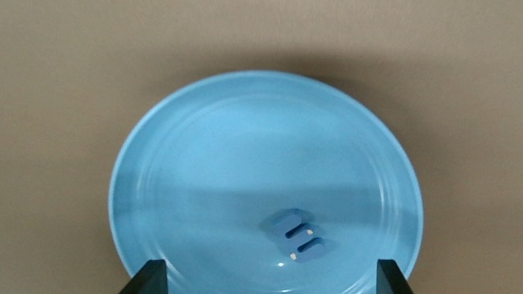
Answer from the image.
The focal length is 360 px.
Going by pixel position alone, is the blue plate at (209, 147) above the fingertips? Yes
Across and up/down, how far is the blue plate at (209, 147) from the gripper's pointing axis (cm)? Left 4.6 centimetres; up 4.7 centimetres
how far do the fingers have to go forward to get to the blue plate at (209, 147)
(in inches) Approx. 2.8 inches
